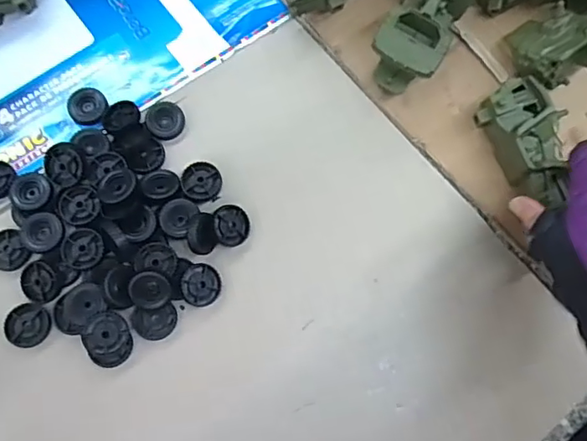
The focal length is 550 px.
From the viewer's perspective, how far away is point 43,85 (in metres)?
0.649

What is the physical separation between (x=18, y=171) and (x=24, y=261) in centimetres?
10.5

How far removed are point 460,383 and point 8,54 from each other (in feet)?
2.270

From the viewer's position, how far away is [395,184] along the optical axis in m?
0.623

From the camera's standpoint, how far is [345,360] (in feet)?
1.886

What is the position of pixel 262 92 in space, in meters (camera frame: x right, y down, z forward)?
(-0.037, -0.153, 0.657)

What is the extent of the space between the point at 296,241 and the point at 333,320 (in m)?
0.093

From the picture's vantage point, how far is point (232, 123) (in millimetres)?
641

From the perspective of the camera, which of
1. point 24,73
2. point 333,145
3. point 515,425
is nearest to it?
point 515,425

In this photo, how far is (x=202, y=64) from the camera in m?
0.668

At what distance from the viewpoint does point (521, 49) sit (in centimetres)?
61.5

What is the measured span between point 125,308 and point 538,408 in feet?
1.429

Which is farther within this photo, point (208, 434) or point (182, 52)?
point (182, 52)

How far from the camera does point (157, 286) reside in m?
0.556

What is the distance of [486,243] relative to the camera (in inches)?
23.88

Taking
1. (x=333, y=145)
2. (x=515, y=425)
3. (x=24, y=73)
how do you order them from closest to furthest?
(x=515, y=425) → (x=333, y=145) → (x=24, y=73)

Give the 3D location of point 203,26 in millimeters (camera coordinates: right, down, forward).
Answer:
(-112, -242, 683)

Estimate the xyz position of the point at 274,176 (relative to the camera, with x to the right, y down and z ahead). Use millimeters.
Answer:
(-22, -50, 621)

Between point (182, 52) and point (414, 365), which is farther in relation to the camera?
point (182, 52)

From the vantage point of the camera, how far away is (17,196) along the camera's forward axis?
586 millimetres

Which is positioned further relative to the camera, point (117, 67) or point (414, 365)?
point (117, 67)

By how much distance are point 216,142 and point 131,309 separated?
0.210 m

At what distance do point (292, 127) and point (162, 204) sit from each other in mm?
176
